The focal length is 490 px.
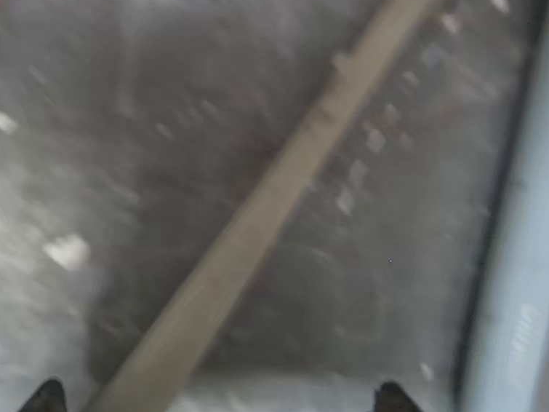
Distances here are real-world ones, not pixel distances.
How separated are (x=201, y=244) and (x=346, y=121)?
3.7 cm

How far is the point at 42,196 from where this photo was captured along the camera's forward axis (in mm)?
92

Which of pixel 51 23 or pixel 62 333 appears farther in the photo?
pixel 62 333

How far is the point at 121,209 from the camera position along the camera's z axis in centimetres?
9.6

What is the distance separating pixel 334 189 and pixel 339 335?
0.03 metres

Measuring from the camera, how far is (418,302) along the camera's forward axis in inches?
4.56

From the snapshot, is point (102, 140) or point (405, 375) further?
point (405, 375)

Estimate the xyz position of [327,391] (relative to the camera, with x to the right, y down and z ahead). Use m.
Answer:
(0.011, 0.038, 0.120)

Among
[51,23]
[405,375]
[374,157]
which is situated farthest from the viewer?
[405,375]

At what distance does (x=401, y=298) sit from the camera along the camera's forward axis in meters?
0.12

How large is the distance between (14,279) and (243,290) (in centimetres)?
4.7

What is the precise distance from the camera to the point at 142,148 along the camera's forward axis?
0.303 ft

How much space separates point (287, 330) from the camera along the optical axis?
11.3cm

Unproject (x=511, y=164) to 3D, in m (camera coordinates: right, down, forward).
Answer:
(0.049, -0.009, 0.107)

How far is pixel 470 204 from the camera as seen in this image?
10.9 centimetres

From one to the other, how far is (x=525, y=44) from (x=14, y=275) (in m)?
0.11

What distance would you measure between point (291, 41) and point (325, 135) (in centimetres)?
1.9

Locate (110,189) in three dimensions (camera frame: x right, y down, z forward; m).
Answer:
(-0.033, -0.003, 0.094)

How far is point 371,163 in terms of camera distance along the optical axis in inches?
4.01

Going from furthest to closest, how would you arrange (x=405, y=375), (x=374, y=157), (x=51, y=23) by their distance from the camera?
(x=405, y=375) → (x=374, y=157) → (x=51, y=23)

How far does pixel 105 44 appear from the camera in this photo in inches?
3.31

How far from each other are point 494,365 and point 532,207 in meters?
0.04
